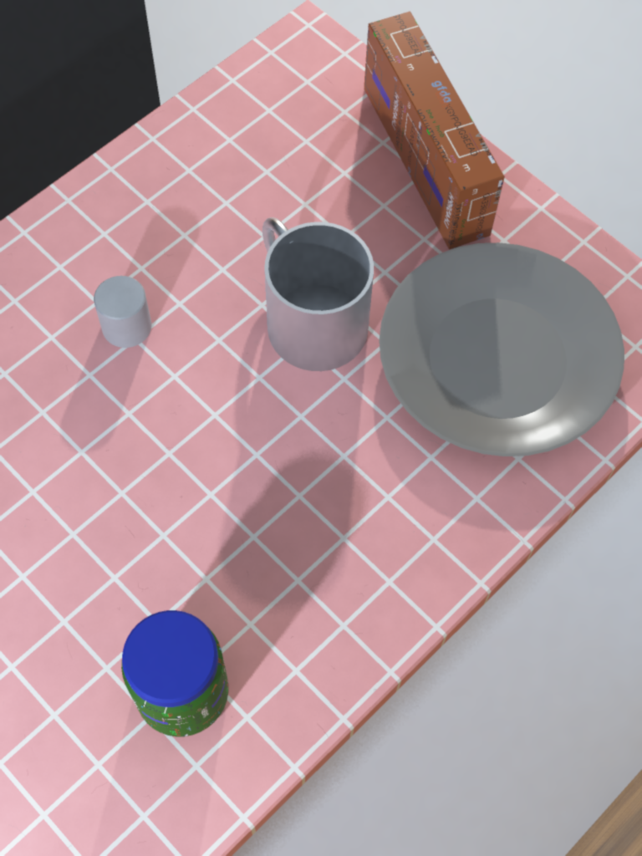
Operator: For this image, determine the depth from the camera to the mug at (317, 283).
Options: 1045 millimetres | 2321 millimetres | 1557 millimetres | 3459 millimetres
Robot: 1045 millimetres
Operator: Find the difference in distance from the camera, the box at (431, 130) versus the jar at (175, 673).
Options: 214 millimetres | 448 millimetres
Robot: 214 millimetres
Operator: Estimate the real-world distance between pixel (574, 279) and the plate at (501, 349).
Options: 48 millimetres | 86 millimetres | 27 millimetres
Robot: 86 millimetres
